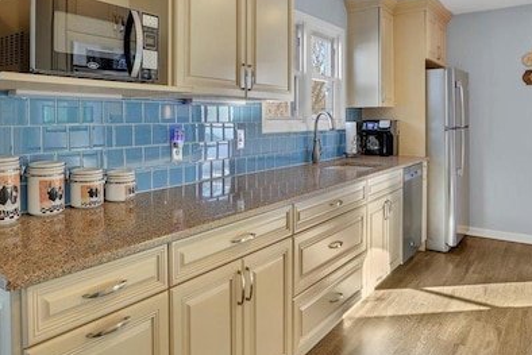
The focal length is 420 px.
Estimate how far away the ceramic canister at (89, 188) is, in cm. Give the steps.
Edge pixels: (87, 167), (87, 208)
Physical span: about 16.1 cm
Span in pixels = 208 - 167 = 41 px
Distance = focal length * physical span / span in pixels = 420 * 16.1 / 41 = 164.9 cm
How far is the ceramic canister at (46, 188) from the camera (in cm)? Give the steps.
Edge pixels: (45, 160), (45, 216)
Physical span: about 20.2 cm
Span in pixels = 216 - 160 = 56 px
Distance = focal length * physical span / span in pixels = 420 * 20.2 / 56 = 151.5 cm
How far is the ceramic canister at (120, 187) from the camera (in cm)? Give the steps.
Edge pixels: (120, 168), (120, 202)
Physical span: about 14.0 cm
Span in pixels = 202 - 168 = 34 px
Distance = focal length * physical span / span in pixels = 420 * 14.0 / 34 = 172.9 cm
